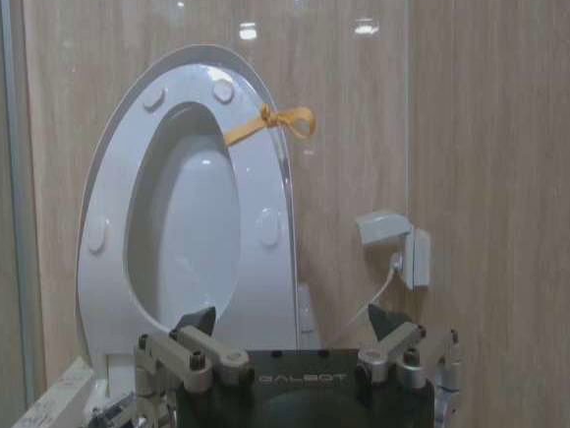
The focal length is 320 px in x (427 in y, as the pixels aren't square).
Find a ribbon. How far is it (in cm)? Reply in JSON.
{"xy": [244, 130], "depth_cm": 54.6}
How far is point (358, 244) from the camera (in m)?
0.857
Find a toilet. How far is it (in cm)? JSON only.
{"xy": [187, 222], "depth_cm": 60.6}
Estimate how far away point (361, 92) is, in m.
0.845
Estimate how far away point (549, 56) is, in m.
0.343
